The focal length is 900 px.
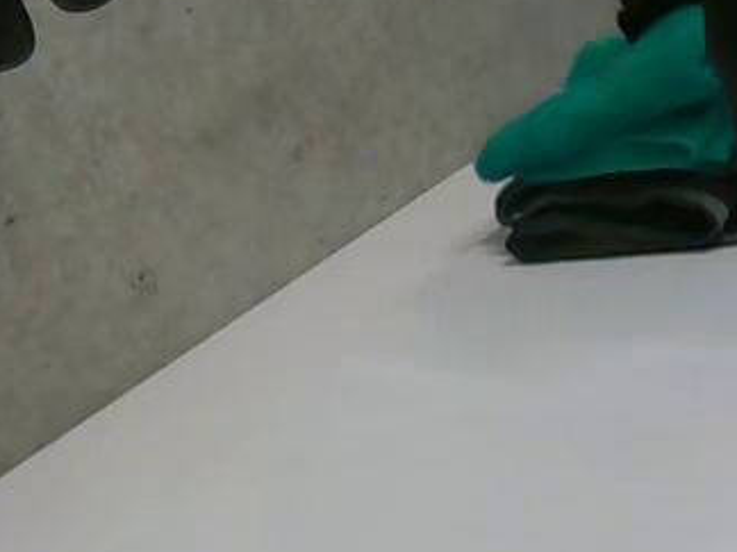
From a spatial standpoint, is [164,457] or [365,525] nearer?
[365,525]

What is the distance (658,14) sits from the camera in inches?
22.50

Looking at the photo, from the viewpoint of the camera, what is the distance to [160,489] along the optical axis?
54.7 cm

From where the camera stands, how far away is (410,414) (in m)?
0.520

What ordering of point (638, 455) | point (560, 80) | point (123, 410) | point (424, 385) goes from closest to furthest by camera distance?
1. point (638, 455)
2. point (424, 385)
3. point (123, 410)
4. point (560, 80)

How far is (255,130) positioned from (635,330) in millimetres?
426

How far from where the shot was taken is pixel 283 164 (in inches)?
33.03

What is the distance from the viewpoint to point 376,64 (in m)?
0.915

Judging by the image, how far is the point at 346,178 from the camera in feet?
2.928

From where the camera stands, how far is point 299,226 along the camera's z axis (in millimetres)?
853

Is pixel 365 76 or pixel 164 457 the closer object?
pixel 164 457

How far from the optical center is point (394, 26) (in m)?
0.931

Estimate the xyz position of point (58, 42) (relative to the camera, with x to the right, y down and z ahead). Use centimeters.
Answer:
(-24.3, -18.3, 68.8)

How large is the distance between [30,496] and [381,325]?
0.274 metres

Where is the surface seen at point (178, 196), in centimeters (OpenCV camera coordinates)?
(-16.4, -6.9, 76.4)

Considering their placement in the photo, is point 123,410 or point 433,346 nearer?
point 433,346

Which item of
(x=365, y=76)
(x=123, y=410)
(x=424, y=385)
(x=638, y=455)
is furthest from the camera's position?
(x=365, y=76)

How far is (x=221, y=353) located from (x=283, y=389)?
0.443ft

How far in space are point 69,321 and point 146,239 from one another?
95 mm

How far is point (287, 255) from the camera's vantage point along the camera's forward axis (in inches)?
33.21

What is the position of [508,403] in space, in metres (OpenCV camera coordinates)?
(0.076, 0.070, 0.493)

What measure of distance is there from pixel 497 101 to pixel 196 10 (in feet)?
1.334

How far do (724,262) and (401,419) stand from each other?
0.226 meters
